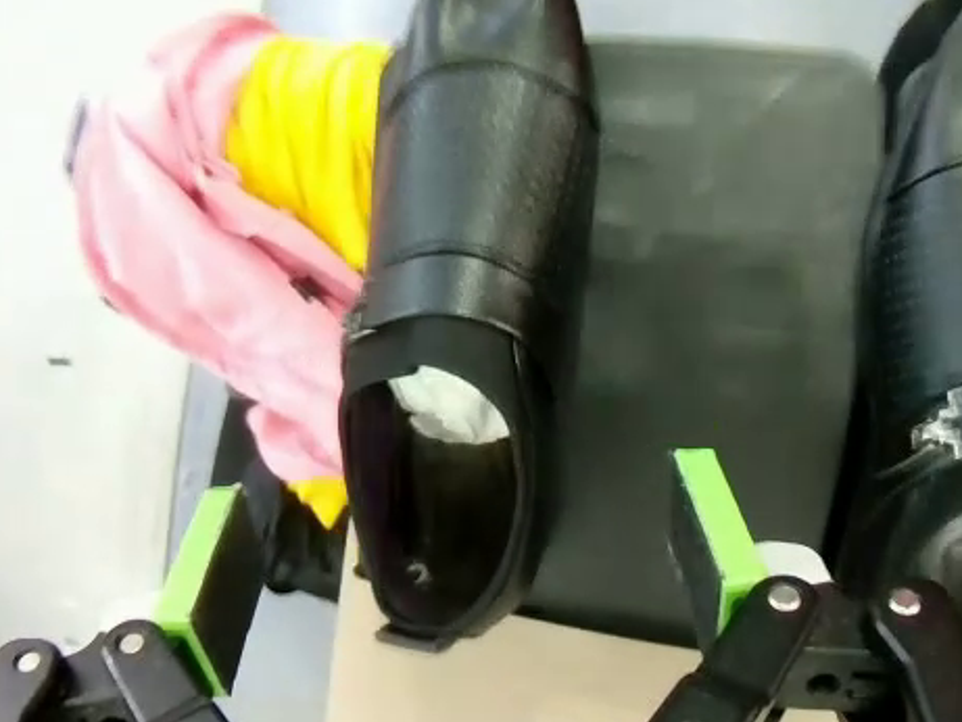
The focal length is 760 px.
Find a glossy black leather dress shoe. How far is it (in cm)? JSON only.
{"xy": [468, 314], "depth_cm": 23.5}
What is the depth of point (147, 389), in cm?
161.6
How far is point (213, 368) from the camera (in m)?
0.837
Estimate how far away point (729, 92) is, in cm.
27.6
